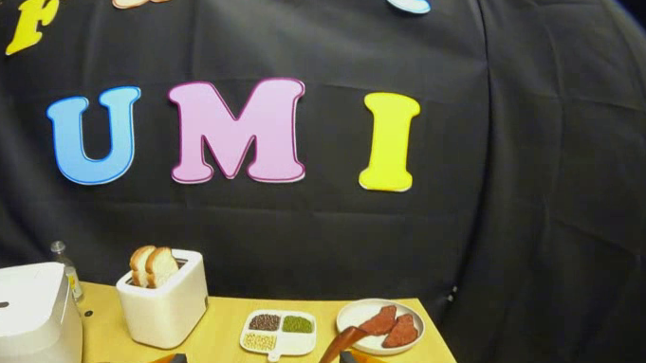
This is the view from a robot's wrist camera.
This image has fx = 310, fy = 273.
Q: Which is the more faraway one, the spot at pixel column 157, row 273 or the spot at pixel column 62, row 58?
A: the spot at pixel column 62, row 58
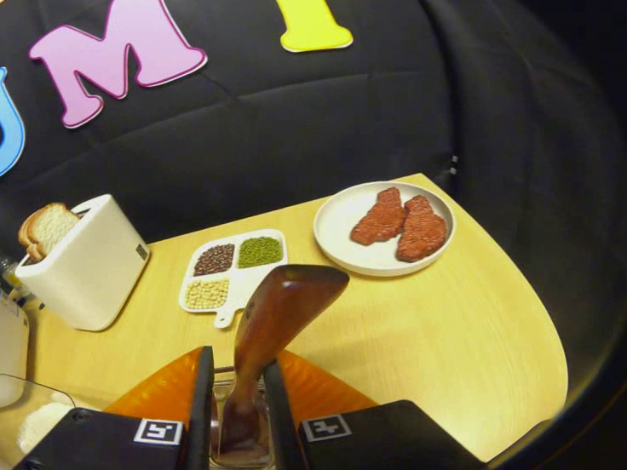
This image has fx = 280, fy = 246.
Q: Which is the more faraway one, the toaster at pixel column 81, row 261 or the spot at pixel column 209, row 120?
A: the spot at pixel column 209, row 120
